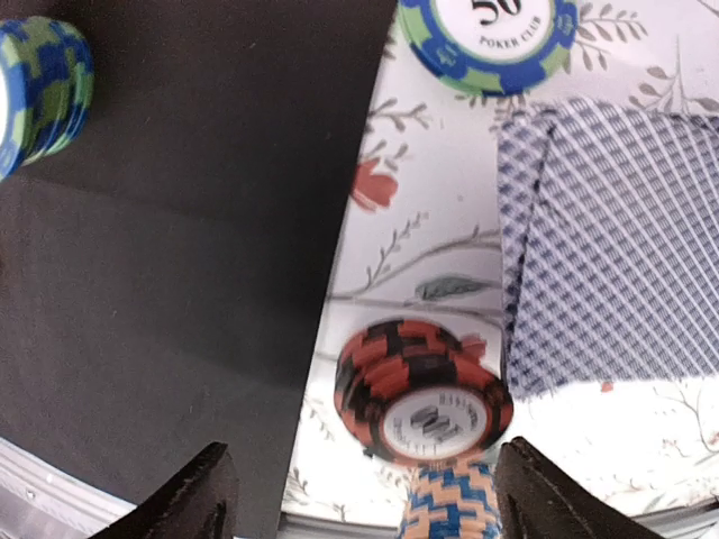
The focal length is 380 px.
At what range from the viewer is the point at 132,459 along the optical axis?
0.478 feet

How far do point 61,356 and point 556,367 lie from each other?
0.172m

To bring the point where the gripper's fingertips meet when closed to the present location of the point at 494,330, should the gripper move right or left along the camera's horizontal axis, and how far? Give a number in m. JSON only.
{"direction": "right", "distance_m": 0.037}

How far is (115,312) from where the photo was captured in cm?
10.8

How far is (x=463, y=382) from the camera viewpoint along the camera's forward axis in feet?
0.267

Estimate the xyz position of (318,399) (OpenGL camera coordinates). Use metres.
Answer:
(-0.014, -0.043, -0.119)

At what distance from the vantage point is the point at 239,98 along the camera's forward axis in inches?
3.14

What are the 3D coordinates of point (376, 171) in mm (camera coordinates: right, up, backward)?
(4, 22, -87)

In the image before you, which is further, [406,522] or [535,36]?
[406,522]

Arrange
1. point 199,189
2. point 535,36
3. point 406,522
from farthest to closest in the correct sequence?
point 406,522
point 199,189
point 535,36

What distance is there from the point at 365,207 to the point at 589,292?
0.055 meters

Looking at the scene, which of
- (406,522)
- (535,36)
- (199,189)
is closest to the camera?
(535,36)

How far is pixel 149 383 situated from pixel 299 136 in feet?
0.336

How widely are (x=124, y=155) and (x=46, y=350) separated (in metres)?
0.099

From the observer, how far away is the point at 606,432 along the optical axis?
4.94 inches

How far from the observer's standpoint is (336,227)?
0.304 feet

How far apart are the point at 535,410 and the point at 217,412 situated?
11.3 centimetres

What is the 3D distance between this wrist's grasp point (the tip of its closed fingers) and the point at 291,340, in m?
0.041

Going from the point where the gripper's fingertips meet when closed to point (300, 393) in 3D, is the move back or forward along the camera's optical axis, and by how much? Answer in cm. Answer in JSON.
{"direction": "forward", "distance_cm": 2.4}

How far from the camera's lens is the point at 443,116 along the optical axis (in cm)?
8.0

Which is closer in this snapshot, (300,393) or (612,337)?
(612,337)

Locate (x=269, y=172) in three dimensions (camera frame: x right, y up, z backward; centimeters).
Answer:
(-2.2, 2.3, -8.7)

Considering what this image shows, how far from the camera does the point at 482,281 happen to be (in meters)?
0.098

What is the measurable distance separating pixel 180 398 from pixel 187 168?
0.271 feet

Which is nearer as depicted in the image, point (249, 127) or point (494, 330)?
point (249, 127)

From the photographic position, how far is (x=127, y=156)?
86 millimetres

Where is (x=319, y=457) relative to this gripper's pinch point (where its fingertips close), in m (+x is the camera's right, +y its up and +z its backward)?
(-0.017, -0.020, -0.040)
